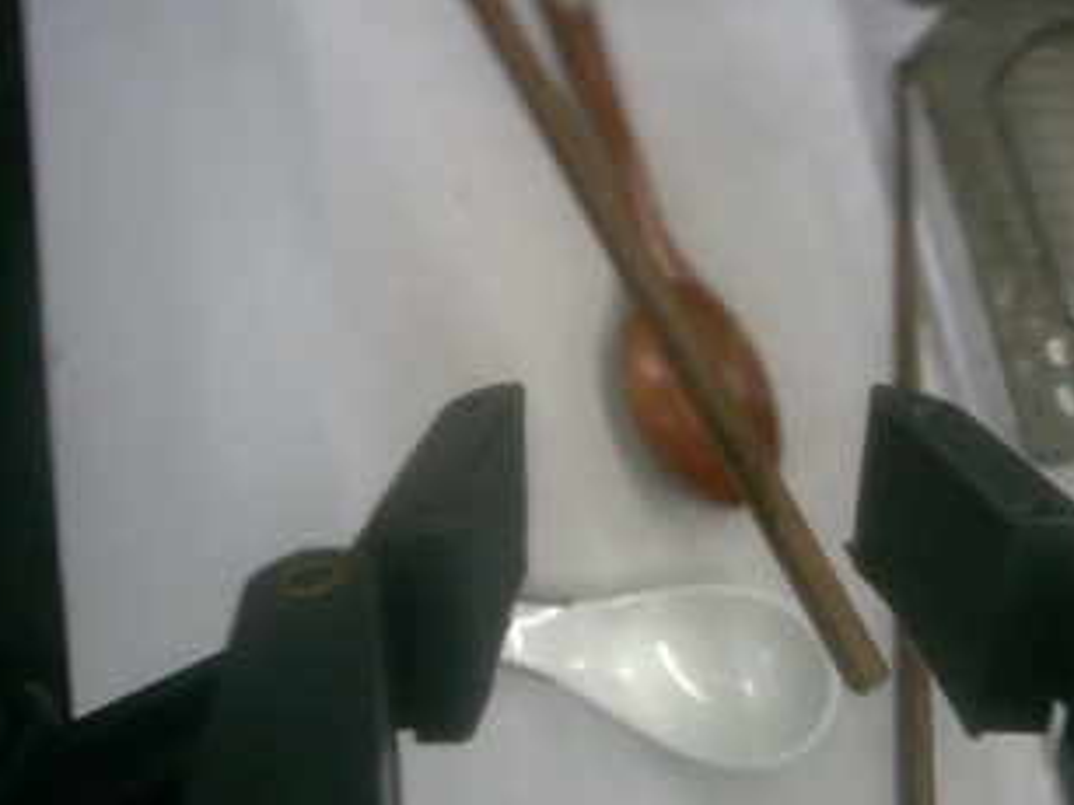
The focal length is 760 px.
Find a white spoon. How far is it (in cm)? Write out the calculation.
Pixel: (701, 659)
Endpoints: (652, 736), (694, 588)
Span in pixels = sqrt((694 - 652)**2 + (736 - 588)**2) = 154 px
True span ~ 3.6 cm
Depth = focal length * true span / span in pixels = 760 * 3.6 / 154 = 17.8 cm
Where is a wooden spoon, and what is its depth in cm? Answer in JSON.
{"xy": [669, 425], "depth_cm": 19.5}
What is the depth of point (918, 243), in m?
0.247
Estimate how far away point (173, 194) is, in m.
0.193
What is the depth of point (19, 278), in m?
0.188
